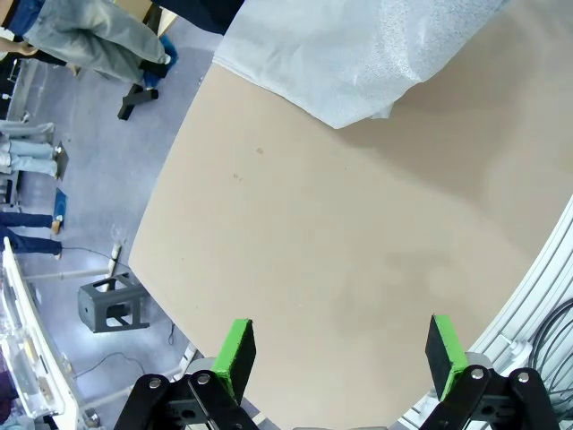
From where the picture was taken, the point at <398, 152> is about 38.1 cm away.
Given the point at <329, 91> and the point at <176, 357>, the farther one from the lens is the point at <176, 357>.
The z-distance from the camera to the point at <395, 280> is 38.8 cm.
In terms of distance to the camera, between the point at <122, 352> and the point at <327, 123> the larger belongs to the point at <122, 352>.
